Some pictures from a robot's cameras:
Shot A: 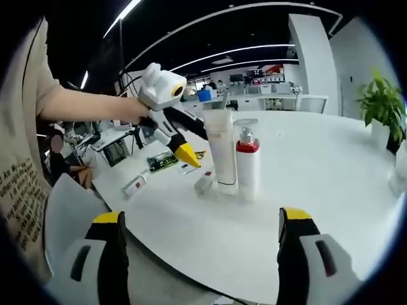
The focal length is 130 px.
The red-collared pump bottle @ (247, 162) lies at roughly 22.1 cm from the camera.
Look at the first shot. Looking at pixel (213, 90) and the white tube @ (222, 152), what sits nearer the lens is the white tube @ (222, 152).
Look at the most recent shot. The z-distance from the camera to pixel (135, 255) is 18.5 cm.
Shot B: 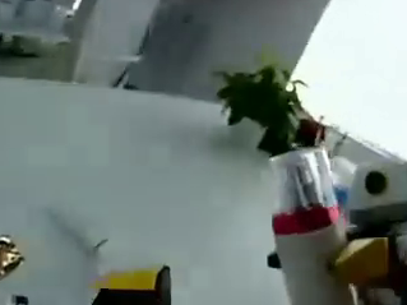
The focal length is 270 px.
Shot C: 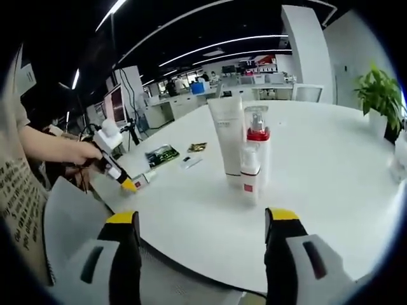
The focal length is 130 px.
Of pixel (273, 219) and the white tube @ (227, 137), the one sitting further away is the white tube @ (227, 137).
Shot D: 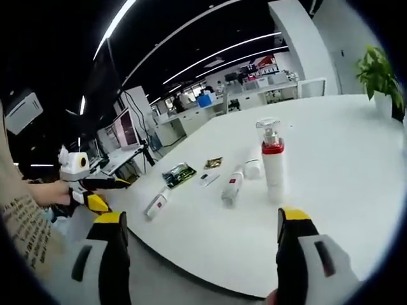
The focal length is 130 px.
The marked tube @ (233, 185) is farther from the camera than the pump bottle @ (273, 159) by 11.3 cm.
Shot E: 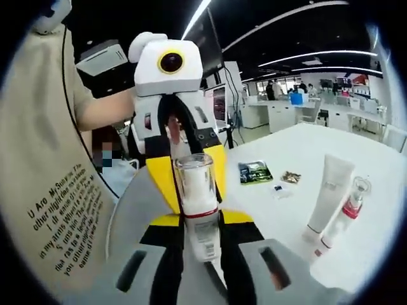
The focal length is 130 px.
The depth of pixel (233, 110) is 422.0 cm.
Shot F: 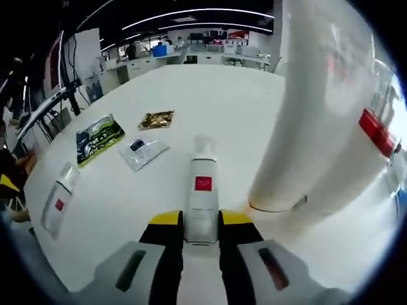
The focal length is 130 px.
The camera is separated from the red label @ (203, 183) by 11.9 cm.
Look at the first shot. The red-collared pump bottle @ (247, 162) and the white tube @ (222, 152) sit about 5.6 cm from each other.
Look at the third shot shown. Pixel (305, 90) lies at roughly 81.8 cm from the camera.
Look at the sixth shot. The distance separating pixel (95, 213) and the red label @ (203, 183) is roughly 14.2 cm.
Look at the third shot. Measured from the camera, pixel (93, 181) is 46.4 cm away.
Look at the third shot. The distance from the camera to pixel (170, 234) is 21.3 cm.
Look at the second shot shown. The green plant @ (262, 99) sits 100.2 cm from the camera.
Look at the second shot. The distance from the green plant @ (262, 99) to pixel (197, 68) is 219.1 cm.
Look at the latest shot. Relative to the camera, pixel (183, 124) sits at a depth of 23.6 cm.
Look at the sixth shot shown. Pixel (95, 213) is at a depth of 11.4 cm.
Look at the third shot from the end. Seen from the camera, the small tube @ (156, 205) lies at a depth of 36.5 cm.
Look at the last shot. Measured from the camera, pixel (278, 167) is 6.5 cm away.
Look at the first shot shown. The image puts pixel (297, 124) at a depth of 60.1 cm.
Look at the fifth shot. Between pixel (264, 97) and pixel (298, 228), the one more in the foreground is pixel (298, 228).
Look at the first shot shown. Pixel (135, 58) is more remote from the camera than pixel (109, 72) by 251.2 cm.
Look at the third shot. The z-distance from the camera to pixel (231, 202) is 25.3 cm.
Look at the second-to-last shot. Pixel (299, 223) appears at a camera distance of 22.3 cm.
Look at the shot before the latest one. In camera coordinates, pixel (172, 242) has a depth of 6.4 cm.
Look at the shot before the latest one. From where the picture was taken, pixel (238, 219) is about 8.9 cm away.
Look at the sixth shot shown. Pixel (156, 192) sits 14.1 cm from the camera.
